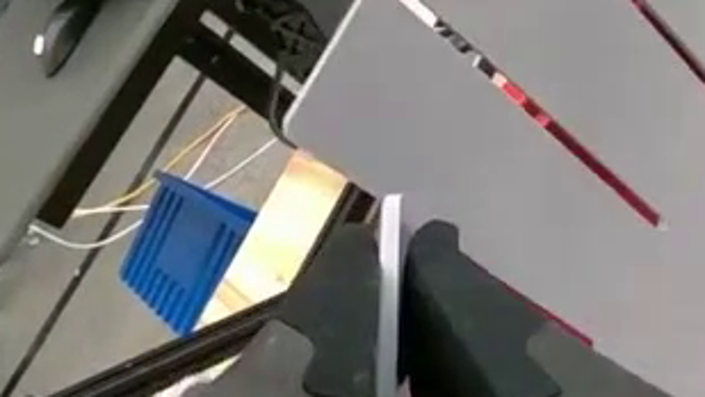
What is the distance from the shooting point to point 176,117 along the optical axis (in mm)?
2612

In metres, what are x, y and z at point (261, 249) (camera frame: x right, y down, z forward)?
(-0.084, 0.046, 0.682)

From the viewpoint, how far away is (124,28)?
2.569 feet

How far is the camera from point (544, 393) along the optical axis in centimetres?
6.3

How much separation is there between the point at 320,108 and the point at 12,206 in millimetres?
732

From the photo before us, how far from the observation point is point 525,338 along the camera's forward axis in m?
0.073

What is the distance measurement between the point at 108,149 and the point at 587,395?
2.544ft

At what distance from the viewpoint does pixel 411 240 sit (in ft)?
0.331

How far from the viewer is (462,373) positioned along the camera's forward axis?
71mm

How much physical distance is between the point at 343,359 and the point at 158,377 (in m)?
0.443

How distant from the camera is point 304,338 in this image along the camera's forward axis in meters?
0.072

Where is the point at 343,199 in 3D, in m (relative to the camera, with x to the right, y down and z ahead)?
(-0.009, 0.000, 0.640)

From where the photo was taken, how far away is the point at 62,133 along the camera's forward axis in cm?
77.9

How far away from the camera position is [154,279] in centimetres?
126.4

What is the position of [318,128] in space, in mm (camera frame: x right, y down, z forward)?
(-7, -14, 150)
